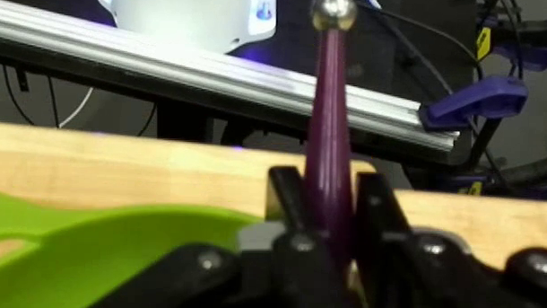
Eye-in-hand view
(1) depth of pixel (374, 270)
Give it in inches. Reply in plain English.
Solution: Its depth is about 6 inches.
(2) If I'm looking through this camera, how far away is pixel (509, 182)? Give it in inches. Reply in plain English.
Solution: Estimated at 26 inches.
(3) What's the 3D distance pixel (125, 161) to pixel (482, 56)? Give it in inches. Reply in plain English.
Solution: Roughly 24 inches.
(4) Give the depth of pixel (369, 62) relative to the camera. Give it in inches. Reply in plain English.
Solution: I'd estimate 25 inches.
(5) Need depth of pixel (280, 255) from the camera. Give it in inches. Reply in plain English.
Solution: 5 inches from the camera.
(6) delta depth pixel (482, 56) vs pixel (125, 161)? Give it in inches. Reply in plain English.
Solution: Pixel (482, 56) is farther by 19 inches.
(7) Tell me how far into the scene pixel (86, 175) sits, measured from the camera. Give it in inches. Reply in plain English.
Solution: Looks like 12 inches.
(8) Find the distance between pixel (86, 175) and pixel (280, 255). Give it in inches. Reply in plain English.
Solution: About 8 inches, straight-line.
